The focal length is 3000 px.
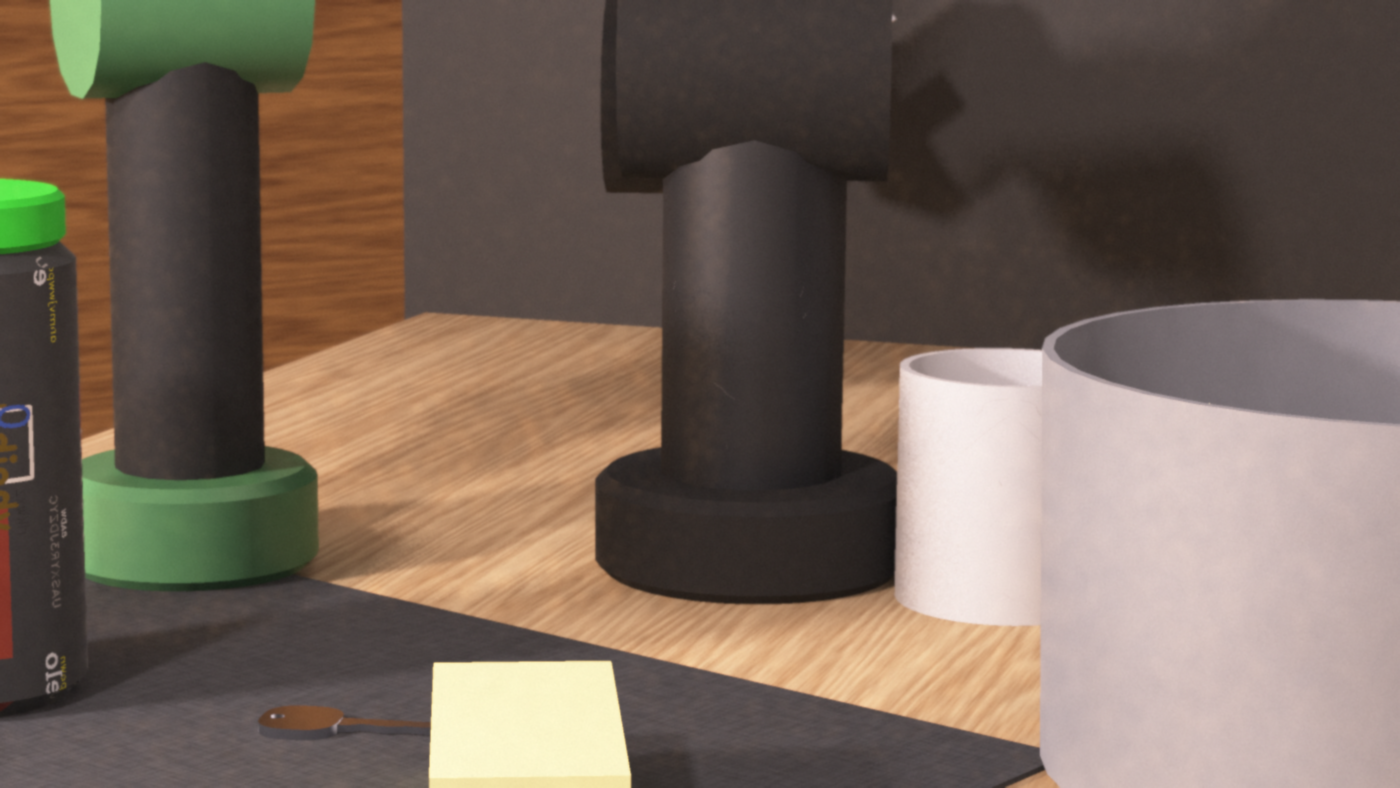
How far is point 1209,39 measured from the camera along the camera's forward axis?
4.717ft

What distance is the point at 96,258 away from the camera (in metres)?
4.570

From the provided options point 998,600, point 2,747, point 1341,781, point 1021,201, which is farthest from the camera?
point 1021,201

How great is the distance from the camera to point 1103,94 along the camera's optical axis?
145.9cm

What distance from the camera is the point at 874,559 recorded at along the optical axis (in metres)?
1.014

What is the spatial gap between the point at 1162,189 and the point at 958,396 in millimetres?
517

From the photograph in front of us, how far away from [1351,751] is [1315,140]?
29.17 inches

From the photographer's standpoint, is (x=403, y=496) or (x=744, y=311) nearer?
(x=744, y=311)

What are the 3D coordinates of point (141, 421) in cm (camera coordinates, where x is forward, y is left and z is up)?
(101.1, 18.8, -0.9)

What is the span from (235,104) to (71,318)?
158mm

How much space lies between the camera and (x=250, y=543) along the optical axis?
3.296 ft

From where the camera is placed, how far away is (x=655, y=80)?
98.0 centimetres

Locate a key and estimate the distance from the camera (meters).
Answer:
[327,723], 0.848 meters

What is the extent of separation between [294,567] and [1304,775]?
405 millimetres

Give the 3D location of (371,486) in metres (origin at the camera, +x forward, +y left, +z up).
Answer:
(1.174, 0.129, -0.036)

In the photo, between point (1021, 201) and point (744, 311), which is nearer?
point (744, 311)

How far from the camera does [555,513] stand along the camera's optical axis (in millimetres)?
1131

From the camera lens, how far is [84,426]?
460.1 centimetres
